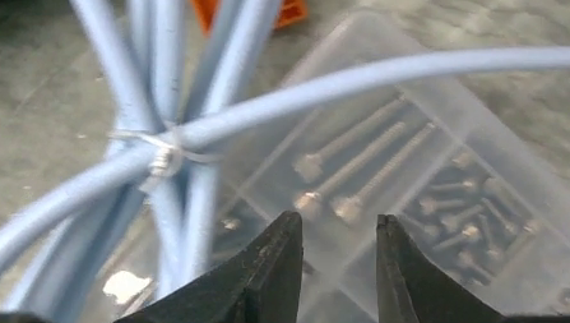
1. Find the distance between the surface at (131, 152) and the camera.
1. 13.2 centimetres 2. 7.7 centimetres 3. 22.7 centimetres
1. 13.2 centimetres
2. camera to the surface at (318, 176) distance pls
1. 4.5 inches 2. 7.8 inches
2. 7.8 inches
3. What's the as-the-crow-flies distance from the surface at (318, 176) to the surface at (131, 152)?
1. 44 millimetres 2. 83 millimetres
2. 83 millimetres
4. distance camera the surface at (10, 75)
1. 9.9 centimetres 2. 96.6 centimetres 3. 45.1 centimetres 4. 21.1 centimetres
4. 21.1 centimetres
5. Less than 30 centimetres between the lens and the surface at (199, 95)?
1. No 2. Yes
2. Yes
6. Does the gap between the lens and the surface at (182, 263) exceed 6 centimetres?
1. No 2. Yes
2. Yes
